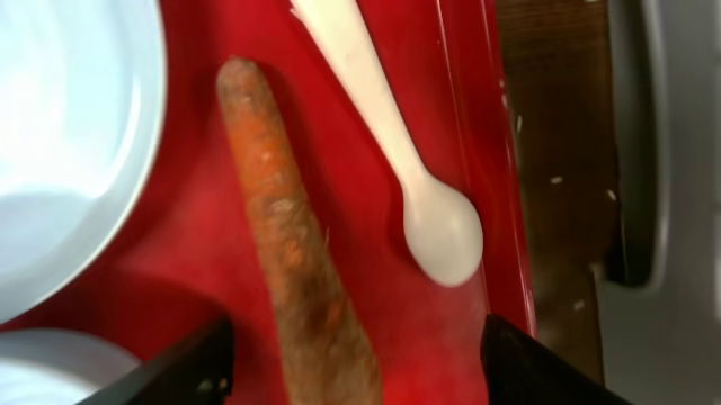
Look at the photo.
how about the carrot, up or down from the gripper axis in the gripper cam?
Down.
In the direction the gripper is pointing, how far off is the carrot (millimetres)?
Roughly 18 mm.
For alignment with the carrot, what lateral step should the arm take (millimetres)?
Left 9 mm.
